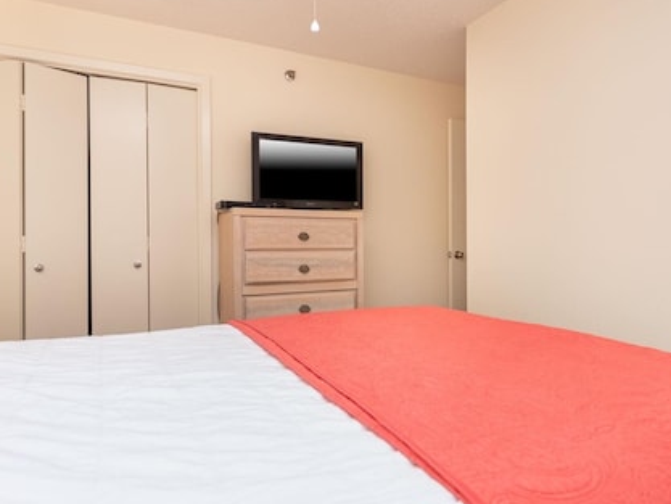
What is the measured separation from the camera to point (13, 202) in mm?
2932

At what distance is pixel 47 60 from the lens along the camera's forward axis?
2961 millimetres

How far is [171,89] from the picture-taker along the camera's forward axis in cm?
328

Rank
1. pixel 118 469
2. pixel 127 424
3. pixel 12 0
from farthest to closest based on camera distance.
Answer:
pixel 12 0
pixel 127 424
pixel 118 469

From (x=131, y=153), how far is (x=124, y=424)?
2.68 m

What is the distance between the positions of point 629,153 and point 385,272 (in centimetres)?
213

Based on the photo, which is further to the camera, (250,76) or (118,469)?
(250,76)

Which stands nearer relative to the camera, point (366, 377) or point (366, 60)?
point (366, 377)

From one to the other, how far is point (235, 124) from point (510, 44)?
6.17ft

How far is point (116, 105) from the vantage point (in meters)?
3.15

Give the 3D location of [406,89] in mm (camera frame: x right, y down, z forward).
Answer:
(608, -1355, 3929)

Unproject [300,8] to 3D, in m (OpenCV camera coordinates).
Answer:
(-0.19, -1.45, 2.90)

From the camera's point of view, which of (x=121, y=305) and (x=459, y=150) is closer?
(x=121, y=305)

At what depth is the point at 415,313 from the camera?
1.86 m

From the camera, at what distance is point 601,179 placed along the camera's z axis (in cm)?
214

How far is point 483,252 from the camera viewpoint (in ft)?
9.58

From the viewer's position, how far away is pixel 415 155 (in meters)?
3.97

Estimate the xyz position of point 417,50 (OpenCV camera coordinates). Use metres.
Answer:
(0.62, -1.47, 3.45)

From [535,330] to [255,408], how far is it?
3.18 ft

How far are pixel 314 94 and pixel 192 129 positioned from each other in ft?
3.04

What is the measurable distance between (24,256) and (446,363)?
9.01ft

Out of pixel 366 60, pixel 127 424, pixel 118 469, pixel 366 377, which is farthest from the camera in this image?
pixel 366 60

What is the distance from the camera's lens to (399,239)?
3893 mm
